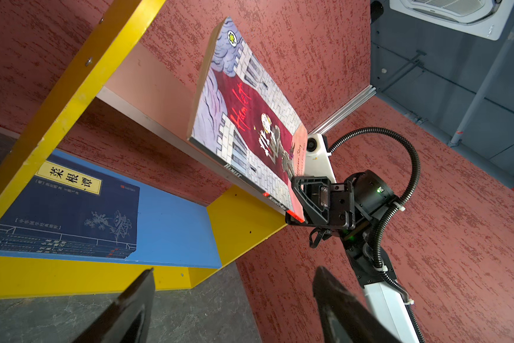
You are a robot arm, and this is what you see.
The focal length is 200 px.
To line the gripper up with the book at (247, 129), it needs to move 0.6 in to the right.
For the fingertips to be even with the yellow label, the arm must advance 8.7 in.
Taken left-right from the claw, the yellow label is located 11.3 in to the left.
In the camera picture, the jaws need to travel toward the book at (247, 129) by going up.
The along-axis distance from the fingertips to the book at (247, 129) works out to 4.8 in.
